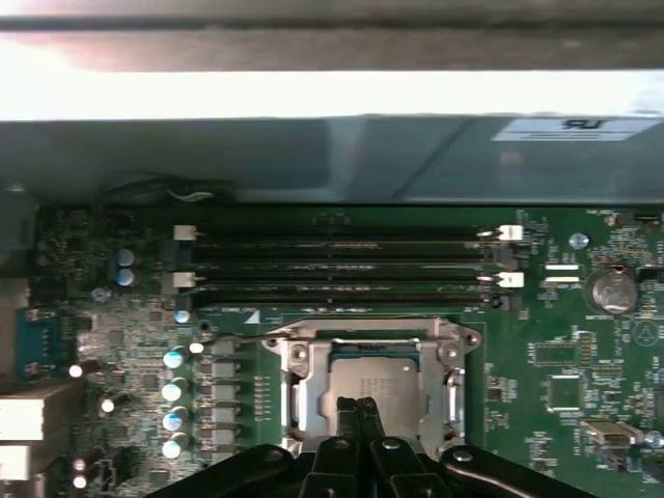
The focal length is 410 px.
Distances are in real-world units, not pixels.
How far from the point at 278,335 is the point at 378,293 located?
0.05 metres

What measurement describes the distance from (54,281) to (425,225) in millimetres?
174

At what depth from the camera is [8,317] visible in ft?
0.59

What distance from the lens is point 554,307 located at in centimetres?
19.4

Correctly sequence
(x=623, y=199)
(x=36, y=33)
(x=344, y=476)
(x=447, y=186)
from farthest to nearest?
1. (x=623, y=199)
2. (x=447, y=186)
3. (x=344, y=476)
4. (x=36, y=33)

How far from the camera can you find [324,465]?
0.318 ft

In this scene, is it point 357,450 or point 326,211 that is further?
point 326,211

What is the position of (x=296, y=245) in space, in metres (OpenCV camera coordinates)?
(-0.017, -0.004, 0.193)

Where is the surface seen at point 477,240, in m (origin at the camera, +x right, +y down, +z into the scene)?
(0.068, -0.007, 0.191)

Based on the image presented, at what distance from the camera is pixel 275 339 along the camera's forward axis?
0.19 meters

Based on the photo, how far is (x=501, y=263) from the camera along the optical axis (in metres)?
0.18

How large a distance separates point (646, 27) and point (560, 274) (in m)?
0.17

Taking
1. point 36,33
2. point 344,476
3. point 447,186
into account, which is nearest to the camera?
point 36,33

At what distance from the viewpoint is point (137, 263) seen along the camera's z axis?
0.635 feet

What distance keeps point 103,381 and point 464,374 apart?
0.562 feet

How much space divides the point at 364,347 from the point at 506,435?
0.264 feet

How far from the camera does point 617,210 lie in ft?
0.64

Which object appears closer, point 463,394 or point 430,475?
point 430,475

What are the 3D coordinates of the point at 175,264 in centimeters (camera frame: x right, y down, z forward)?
(-6.7, 0.4, 17.6)

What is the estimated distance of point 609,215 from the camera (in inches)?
7.70

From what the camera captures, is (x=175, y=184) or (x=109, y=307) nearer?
(x=175, y=184)

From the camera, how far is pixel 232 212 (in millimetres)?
194

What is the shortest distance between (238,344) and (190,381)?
0.03 meters
